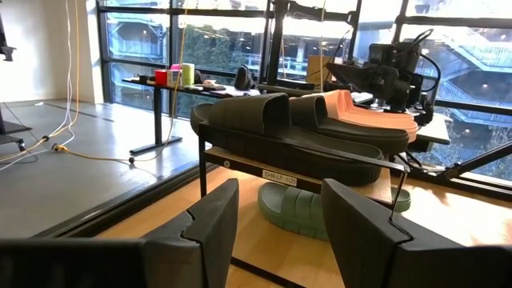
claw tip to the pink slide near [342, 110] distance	352 millimeters
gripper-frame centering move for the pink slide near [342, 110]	right 127 millimeters, down 34 millimeters
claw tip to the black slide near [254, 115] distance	165 millimeters
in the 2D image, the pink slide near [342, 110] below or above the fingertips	above
